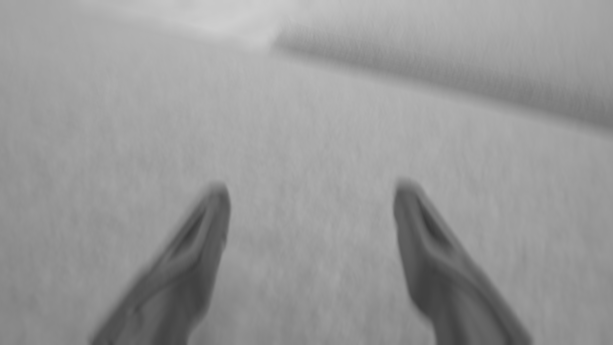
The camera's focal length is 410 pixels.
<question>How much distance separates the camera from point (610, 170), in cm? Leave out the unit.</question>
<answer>17.9</answer>
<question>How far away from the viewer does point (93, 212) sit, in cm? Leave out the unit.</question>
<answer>12.9</answer>
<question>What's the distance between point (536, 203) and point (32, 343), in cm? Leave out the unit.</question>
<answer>16.2</answer>
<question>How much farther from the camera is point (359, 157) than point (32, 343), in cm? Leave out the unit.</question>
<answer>7.2</answer>
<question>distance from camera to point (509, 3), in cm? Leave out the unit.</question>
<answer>47.9</answer>
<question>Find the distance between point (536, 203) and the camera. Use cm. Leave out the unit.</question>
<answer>15.1</answer>
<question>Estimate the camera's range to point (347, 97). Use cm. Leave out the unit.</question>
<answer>21.8</answer>
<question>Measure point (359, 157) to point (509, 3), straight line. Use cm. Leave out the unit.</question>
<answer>42.9</answer>
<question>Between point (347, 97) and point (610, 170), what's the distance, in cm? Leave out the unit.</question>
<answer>12.6</answer>
